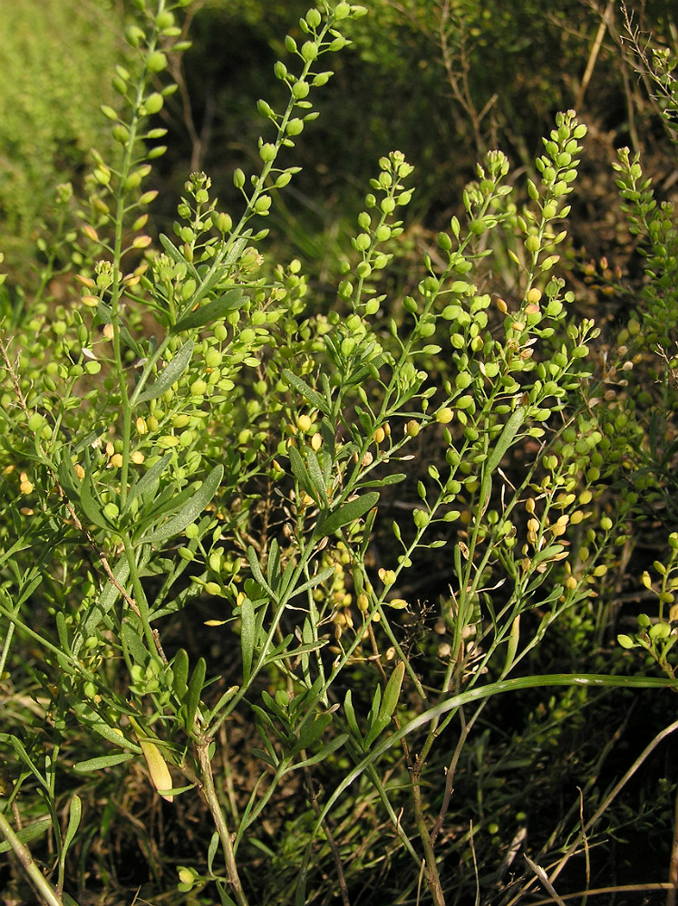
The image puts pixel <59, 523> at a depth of 28 centimetres.
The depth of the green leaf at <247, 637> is 25 centimetres.
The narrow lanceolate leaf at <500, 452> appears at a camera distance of 26 centimetres.
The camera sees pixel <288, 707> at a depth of 26 centimetres.
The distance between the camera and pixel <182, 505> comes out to 26 centimetres.
